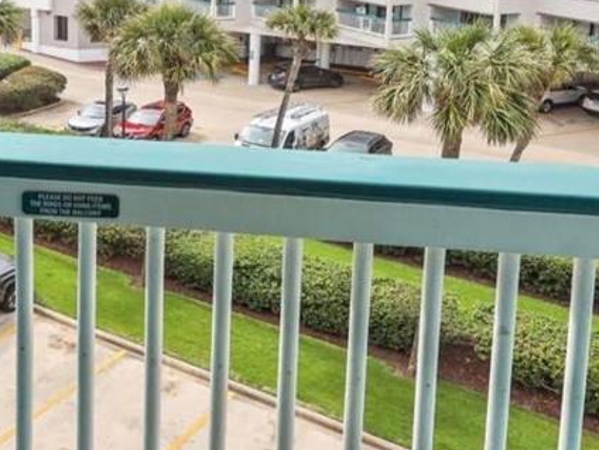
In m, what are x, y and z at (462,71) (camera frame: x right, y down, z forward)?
(0.62, -0.59, 4.39)

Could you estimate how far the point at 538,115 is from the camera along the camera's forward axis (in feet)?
13.1

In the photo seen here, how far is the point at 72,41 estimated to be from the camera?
437cm

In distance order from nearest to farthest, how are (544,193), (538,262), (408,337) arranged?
(544,193) < (538,262) < (408,337)

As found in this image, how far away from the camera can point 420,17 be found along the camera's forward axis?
15.5 ft

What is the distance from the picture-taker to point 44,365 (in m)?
3.66

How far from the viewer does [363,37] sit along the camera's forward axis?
4.73 m

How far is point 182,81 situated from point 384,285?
1.85 m

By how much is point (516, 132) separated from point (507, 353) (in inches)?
100

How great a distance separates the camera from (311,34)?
4100 millimetres

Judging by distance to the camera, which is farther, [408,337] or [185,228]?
[408,337]

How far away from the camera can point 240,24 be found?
4.71 meters

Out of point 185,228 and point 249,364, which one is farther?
point 249,364

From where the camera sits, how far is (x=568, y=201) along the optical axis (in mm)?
1267

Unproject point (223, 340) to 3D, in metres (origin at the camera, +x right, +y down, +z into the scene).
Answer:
(-0.10, 0.15, 1.41)

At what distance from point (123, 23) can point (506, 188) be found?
3.13 m

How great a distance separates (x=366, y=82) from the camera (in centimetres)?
440

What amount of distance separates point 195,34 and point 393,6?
0.99 metres

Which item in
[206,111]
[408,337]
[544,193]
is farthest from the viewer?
[206,111]

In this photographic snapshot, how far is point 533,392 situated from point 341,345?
0.84 metres

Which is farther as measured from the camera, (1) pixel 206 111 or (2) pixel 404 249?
(1) pixel 206 111

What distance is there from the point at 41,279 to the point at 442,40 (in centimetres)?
256

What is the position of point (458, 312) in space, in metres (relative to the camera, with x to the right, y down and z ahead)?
(0.40, 0.22, 2.88)
